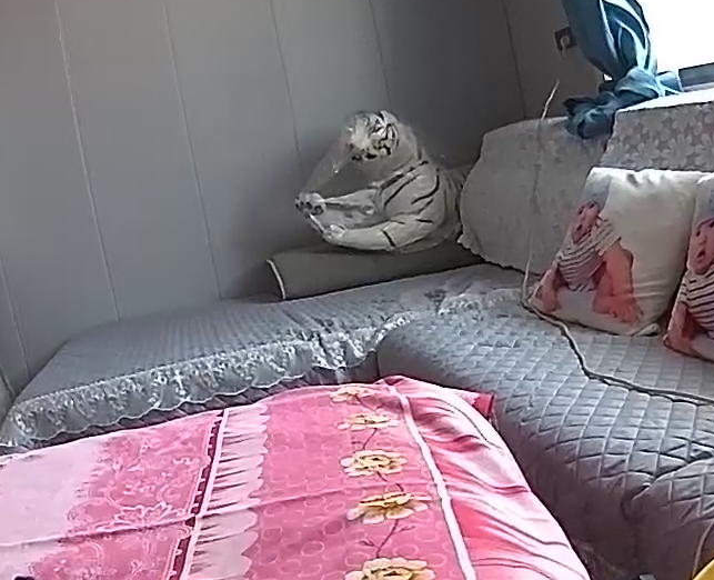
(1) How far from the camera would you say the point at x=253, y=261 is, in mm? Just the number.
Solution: 2558
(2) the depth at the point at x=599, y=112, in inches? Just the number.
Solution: 69.8
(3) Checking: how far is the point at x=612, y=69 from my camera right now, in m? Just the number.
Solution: 1.865
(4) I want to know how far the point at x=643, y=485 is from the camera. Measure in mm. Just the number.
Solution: 691
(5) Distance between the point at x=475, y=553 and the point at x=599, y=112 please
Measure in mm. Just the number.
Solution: 1651
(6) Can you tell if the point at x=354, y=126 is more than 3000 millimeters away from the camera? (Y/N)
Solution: N.
